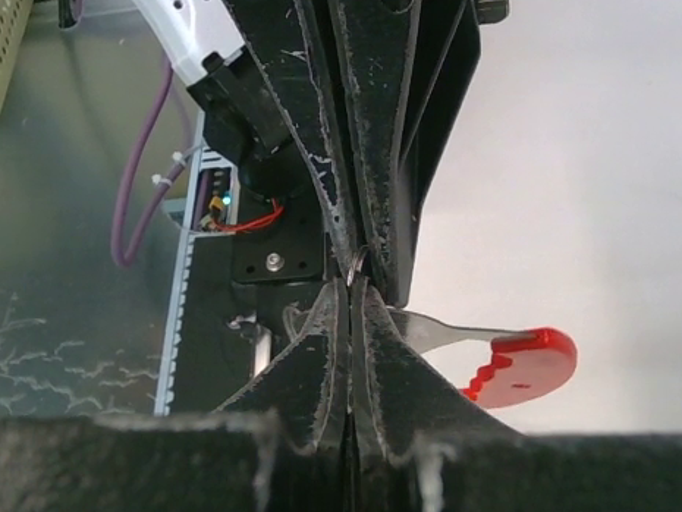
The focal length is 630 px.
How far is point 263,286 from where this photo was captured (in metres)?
0.481

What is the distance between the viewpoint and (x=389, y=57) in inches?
4.91

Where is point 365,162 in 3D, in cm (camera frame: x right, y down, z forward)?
(0.6, -2.1, 13.9)

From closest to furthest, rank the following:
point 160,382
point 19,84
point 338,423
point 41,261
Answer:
1. point 338,423
2. point 160,382
3. point 41,261
4. point 19,84

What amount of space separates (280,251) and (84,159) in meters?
0.227

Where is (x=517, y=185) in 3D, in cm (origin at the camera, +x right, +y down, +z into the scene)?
(14.1, -5.6, 49.9)

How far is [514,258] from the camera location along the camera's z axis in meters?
0.467

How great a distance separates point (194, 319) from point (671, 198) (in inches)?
14.61

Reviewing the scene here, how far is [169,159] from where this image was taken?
1.856 ft

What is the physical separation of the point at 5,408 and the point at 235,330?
0.175 metres

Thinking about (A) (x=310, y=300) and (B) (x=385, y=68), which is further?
(A) (x=310, y=300)

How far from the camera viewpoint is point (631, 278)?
0.445 meters

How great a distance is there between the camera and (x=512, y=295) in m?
0.454

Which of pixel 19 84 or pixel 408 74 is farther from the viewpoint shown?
pixel 19 84

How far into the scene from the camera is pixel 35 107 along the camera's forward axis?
0.625 m

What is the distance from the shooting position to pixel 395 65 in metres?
0.126

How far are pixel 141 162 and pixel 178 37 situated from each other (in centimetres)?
20.0

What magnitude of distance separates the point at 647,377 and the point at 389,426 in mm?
394

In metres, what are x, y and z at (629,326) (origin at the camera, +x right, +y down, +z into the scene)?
(0.197, 0.048, 0.428)

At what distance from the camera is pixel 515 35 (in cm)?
58.1

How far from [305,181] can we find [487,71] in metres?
0.205

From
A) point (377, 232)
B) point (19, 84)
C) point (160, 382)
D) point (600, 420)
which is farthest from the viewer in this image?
point (19, 84)

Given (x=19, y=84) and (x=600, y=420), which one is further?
(x=19, y=84)
